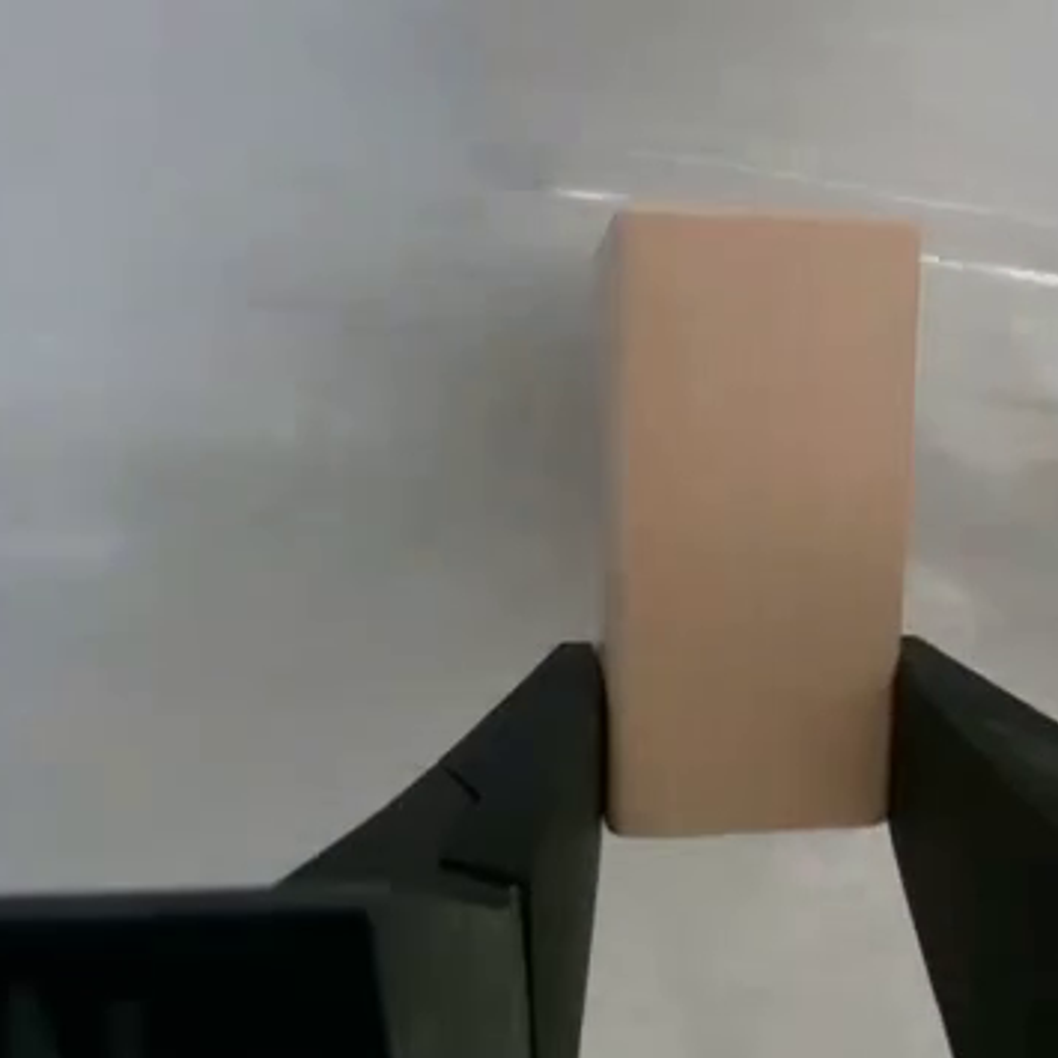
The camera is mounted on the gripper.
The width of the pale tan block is 2.8 cm.
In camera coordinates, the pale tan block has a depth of 9.0 cm.
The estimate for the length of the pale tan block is 5.8 cm.
